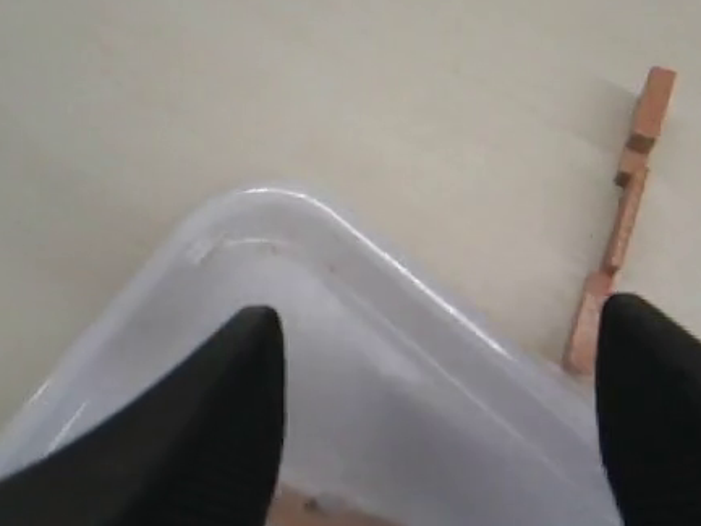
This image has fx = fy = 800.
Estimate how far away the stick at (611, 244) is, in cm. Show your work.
Real span: about 8.0 cm
Endpoints: (575, 375), (662, 68)
Apparent span = sqrt((662 - 575)^2 + (375 - 68)^2) = 319 px
Depth = focal length * real span / apparent span = 800 * 8.0 / 319 = 20.1 cm
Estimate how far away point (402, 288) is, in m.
0.21
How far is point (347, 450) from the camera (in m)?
0.20
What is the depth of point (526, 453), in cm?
19.5
